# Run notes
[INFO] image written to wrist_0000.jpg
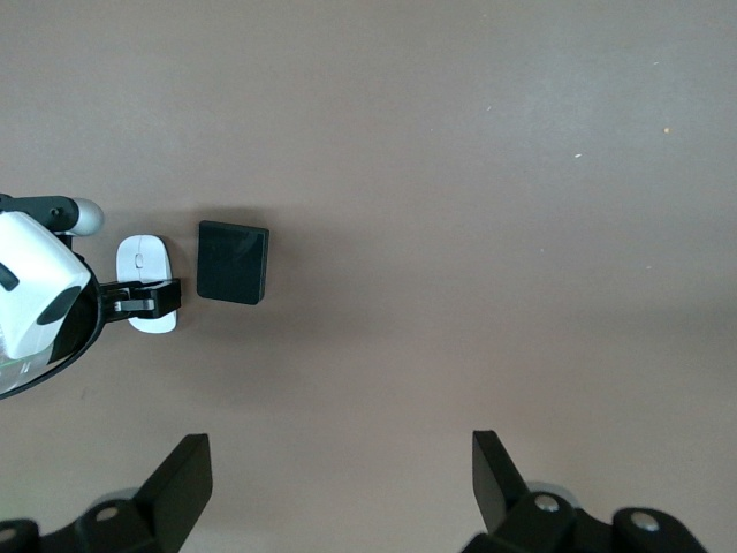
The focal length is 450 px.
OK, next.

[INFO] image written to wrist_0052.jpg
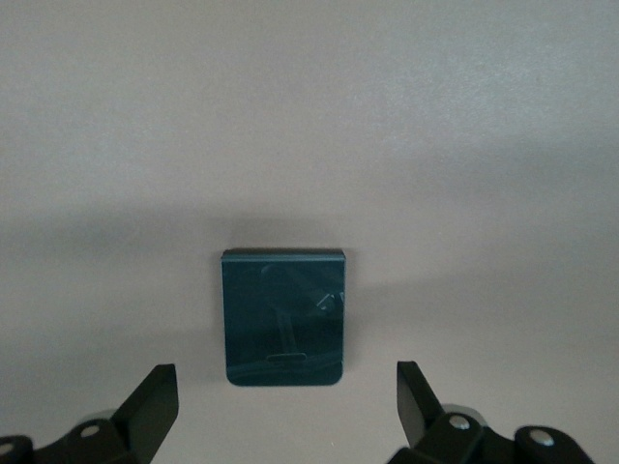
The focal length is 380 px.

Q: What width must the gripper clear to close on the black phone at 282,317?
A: roughly 6.8 cm
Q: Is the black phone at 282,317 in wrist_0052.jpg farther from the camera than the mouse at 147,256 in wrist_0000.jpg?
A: no
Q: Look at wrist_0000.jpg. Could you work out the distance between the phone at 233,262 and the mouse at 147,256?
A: roughly 9.7 cm
